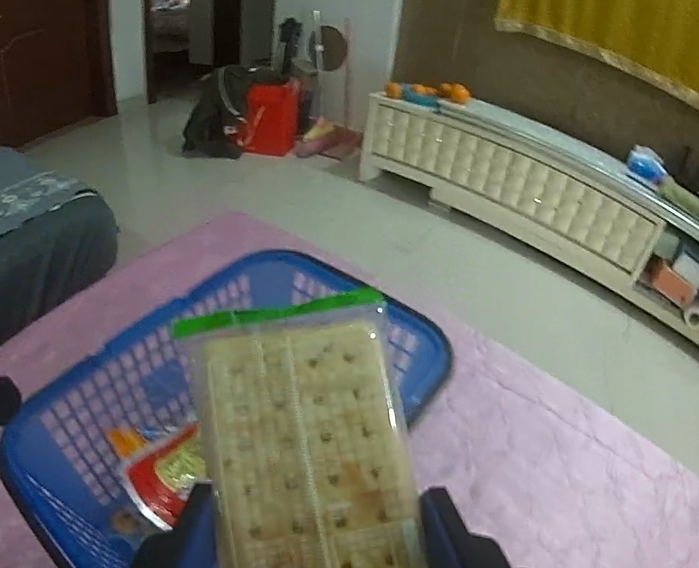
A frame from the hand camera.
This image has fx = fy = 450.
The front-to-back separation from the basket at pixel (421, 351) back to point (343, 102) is 170 centimeters.
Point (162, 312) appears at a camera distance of 28 centimeters.
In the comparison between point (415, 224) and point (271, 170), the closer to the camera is point (415, 224).
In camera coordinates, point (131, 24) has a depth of 225 centimeters.
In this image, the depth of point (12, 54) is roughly 173 centimeters.
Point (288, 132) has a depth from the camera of 188 centimeters.
